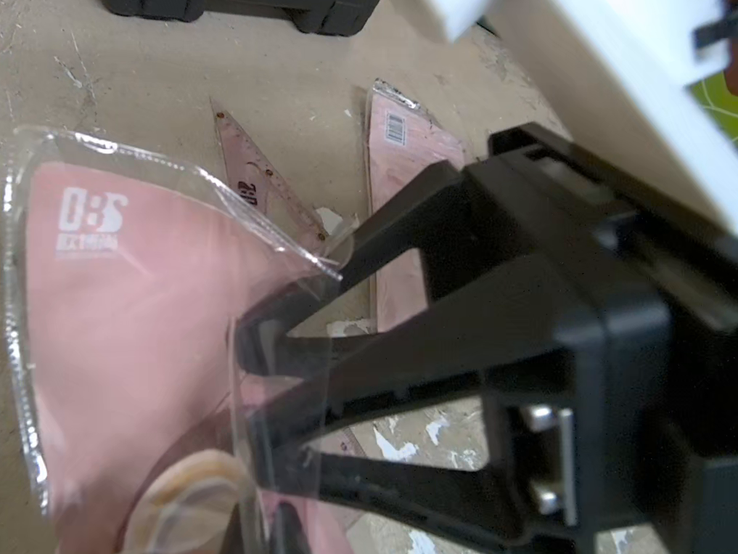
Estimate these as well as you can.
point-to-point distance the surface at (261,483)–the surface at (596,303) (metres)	0.07
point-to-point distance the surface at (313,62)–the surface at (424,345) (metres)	0.34
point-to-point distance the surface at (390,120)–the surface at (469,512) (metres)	0.30
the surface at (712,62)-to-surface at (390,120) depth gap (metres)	0.26
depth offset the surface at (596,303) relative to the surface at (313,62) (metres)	-0.29
